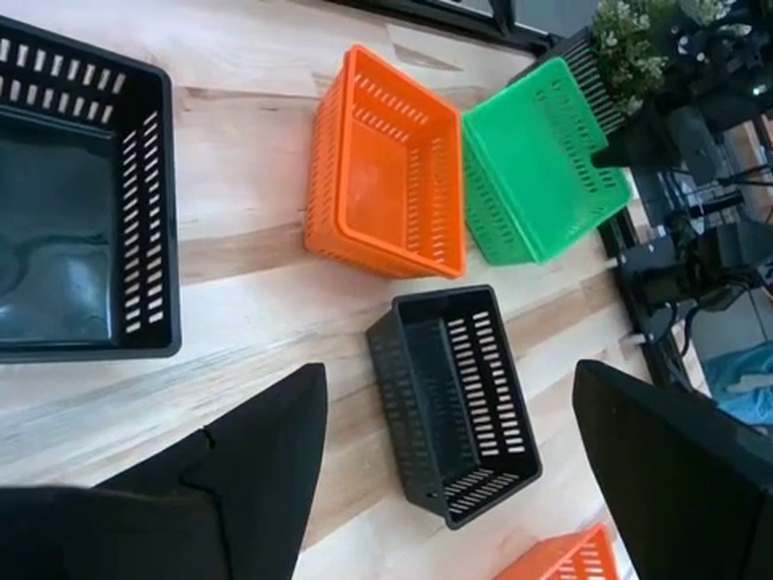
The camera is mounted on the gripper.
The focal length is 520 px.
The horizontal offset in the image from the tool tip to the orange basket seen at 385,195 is 26 mm to the left.
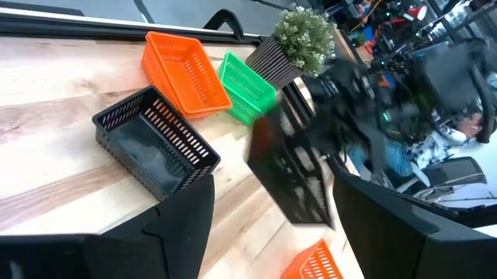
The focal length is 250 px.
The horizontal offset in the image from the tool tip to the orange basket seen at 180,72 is 151 mm to the left.
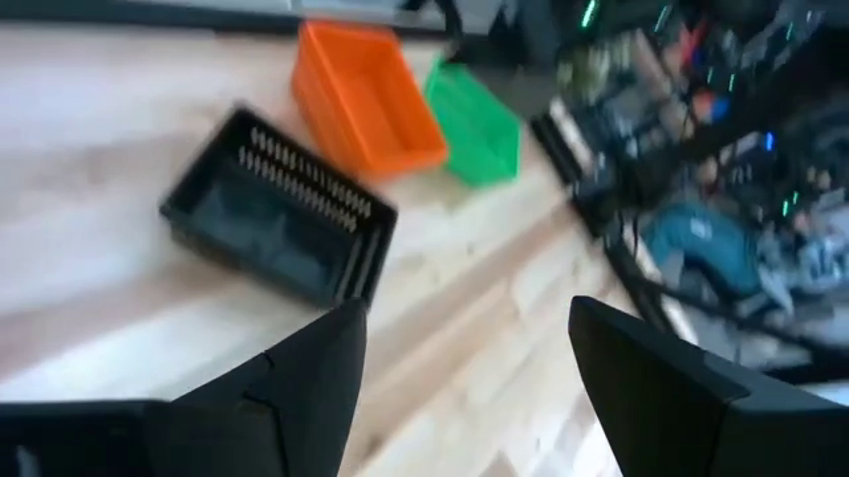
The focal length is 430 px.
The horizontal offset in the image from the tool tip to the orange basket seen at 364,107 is 86 mm to the left.
